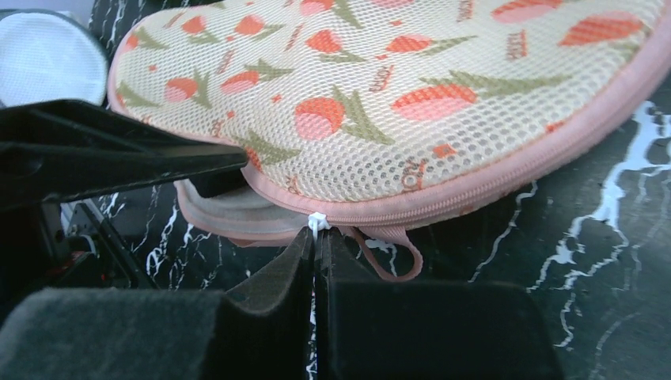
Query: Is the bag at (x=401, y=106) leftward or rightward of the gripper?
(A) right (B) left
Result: A
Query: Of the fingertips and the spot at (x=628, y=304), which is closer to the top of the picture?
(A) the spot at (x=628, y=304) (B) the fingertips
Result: B
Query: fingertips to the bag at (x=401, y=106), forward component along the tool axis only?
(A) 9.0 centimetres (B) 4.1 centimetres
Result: B
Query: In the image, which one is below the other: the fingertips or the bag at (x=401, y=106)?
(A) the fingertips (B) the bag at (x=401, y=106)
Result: A
